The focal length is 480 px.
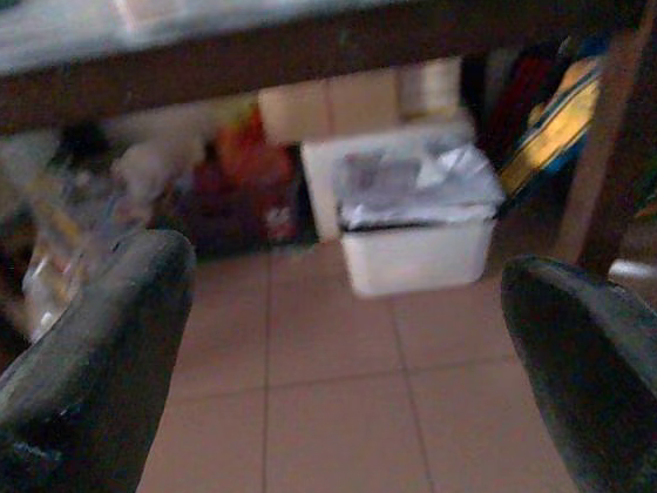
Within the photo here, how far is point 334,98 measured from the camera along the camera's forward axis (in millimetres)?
994

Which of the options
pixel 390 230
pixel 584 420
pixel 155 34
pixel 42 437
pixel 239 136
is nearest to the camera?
pixel 42 437

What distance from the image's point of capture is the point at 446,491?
80.1 cm

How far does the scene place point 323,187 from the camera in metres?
1.11

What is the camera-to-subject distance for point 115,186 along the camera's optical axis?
109.9 centimetres

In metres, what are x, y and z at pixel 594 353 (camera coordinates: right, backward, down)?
(0.040, -0.072, 0.016)

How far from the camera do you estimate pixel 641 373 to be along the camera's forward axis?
0.207ft

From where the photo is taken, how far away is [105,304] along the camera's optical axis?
0.231 ft

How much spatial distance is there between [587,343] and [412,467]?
84.9cm

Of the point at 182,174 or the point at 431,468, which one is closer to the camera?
the point at 431,468

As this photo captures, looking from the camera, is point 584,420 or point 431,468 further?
point 431,468

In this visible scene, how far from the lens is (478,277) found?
1.08 m

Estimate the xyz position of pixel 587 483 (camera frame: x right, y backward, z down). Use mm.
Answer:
(40, -75, 37)

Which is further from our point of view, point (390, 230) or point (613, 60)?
point (390, 230)

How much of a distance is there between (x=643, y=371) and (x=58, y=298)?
123.5 cm

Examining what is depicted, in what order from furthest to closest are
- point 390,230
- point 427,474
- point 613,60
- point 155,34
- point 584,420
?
point 390,230
point 427,474
point 613,60
point 155,34
point 584,420

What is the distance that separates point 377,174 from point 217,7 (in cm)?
60.5

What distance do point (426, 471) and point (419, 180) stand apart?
53.6 cm

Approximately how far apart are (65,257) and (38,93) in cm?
70.6

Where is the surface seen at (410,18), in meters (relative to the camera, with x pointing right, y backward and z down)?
(0.080, -0.467, -0.227)

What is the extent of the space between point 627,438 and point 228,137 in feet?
3.57

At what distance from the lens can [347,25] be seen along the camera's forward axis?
18.37 inches

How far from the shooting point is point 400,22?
47.0cm
